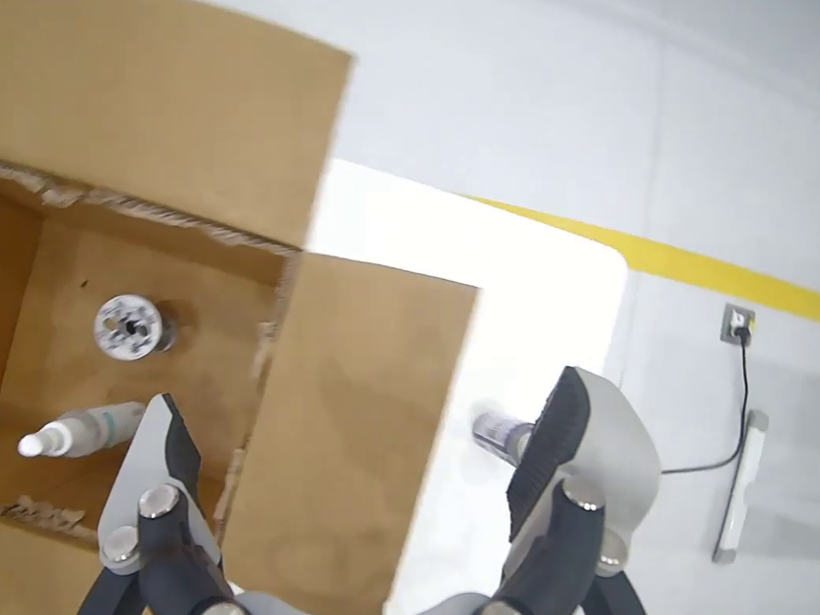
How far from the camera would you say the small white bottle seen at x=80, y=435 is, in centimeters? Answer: Roughly 29 cm
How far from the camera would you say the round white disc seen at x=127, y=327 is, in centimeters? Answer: Roughly 34 cm
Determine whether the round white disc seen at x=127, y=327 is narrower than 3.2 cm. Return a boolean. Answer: False
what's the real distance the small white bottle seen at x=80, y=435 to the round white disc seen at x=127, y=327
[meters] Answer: Roughly 0.10 m
